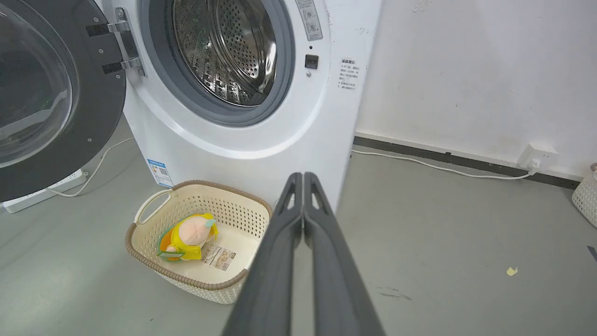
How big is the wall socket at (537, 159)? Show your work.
Real size ≈ 11.5 cm
Edges: (529, 172), (547, 145)
Size in pixels = √((547 - 529)² + (172 - 145)²) = 32 px
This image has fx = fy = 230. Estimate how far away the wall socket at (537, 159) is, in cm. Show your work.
Distance = focal length · real size / size in pixels = 230 · 11.5 / 32 = 82.7 cm
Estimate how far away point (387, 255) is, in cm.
67.2
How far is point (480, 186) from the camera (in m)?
0.90
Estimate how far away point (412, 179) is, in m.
0.92
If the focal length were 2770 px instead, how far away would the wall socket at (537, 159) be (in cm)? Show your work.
Distance = focal length · real size / size in pixels = 2770 · 11.5 / 32 = 995.5 cm
